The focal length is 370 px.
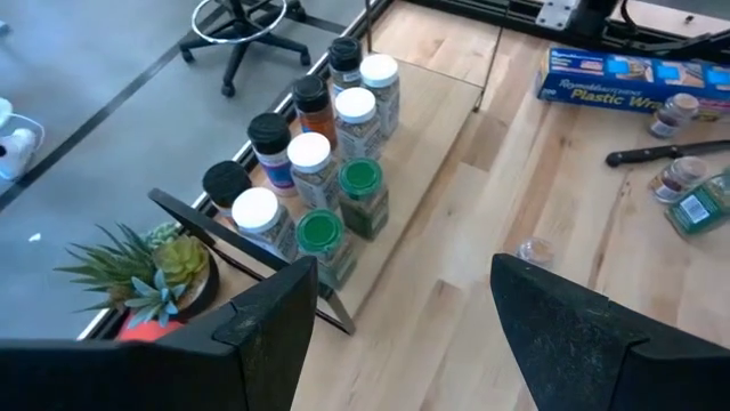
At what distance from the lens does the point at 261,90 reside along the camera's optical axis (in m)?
1.749

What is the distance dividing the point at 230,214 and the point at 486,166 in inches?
14.27

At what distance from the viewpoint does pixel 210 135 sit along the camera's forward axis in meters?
1.635

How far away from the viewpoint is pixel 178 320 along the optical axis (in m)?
0.421

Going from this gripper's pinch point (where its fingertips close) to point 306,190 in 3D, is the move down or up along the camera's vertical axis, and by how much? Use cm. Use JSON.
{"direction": "up", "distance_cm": 4.0}

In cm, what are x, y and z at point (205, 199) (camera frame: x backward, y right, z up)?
(-52.0, -22.8, 1.3)

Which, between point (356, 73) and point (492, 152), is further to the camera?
point (492, 152)

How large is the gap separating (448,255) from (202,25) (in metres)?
2.036

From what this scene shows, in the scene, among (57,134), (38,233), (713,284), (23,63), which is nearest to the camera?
(713,284)

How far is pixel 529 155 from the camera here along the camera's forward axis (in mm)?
548

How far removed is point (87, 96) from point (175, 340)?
227.9 cm

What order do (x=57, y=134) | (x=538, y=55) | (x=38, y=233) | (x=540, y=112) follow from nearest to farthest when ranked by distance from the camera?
(x=540, y=112)
(x=538, y=55)
(x=38, y=233)
(x=57, y=134)

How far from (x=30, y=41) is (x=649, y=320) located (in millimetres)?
2914

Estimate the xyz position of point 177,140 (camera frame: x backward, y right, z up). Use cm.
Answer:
(-163.2, -84.4, 30.0)

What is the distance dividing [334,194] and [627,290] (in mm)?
374

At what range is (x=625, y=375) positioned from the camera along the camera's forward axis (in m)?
0.058

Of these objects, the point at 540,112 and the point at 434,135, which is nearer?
the point at 434,135

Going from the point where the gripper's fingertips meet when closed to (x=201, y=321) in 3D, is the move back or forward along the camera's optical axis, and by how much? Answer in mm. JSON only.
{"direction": "back", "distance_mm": 42}

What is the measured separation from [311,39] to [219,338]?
6.804ft

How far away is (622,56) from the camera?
0.558 meters

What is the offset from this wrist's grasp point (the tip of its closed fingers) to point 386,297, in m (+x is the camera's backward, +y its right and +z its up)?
(-0.348, 0.013, -0.091)

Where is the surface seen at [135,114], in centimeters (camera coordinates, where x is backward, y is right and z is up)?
(-172.4, -109.3, 44.2)

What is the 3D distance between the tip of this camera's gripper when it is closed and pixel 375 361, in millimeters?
350

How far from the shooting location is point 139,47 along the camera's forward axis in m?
1.956

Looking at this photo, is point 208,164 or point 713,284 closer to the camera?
point 713,284

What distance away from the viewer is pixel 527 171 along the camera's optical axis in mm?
535

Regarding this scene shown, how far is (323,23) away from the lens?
1970mm
